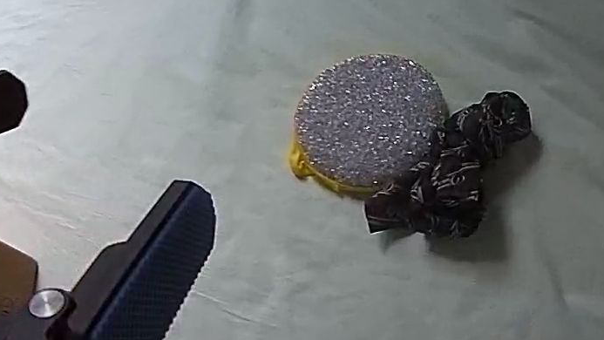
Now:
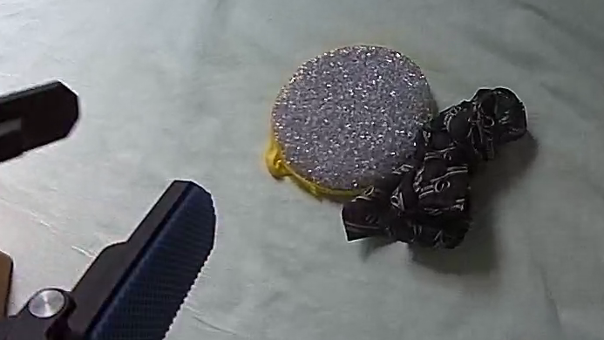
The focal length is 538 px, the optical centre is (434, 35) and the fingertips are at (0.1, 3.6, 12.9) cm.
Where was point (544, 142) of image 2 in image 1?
[548, 141]
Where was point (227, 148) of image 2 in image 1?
[250, 151]
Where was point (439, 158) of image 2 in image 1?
[453, 155]
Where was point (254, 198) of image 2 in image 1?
[279, 197]
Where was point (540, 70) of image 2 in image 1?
[542, 75]
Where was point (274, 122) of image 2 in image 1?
[297, 126]
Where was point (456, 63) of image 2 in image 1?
[464, 69]
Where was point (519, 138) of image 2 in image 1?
[525, 137]
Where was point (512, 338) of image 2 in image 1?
[522, 319]
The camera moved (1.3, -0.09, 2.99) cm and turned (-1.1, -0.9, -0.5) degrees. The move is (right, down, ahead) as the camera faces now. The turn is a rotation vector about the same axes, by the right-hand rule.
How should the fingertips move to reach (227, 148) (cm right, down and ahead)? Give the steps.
Match in image 1: (250, 151)
Lens distortion: too large to triangulate
Estimated depth ≈ 34.5 cm
Right of the camera ≈ -14.3 cm
Down from the camera ≈ 7.8 cm
Offset = (right, down, depth) - fingertips = (-14.3, 7.8, 34.5) - (0.1, 3.6, 12.9) = (-14.4, 4.2, 21.6) cm
Between the fingers? no
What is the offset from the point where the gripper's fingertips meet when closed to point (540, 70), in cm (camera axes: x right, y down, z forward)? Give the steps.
Match in image 1: (542, 75)
Lens distortion: small
Without the rotation = (542, 75) rotated by (1.1, 0.9, 0.5) degrees = (550, 66)
Parallax in x = 550 - 540 = 10 px
Pixels from centre = 550 - 434 = 116 px
Depth = (focal length * move right - pixels from centre * move ahead) / parallax = (538 * 1.3 - 116 * 2.99) / 10 = (699.4 - 346.84) / 10 = 352.56 / 10 = 35.3 cm
Right of the camera = (x - centre x) * depth / focal length = (540 - 434) * 35.3 / 538 = 7.0 cm
Down from the camera = (y - centre y) * depth / focal length = (70 - 35) * 35.3 / 538 = 2.3 cm
Offset = (right, down, depth) - fingertips = (7.0, 2.3, 35.3) - (0.1, 3.6, 12.9) = (6.9, -1.3, 22.4) cm
Between the fingers? no
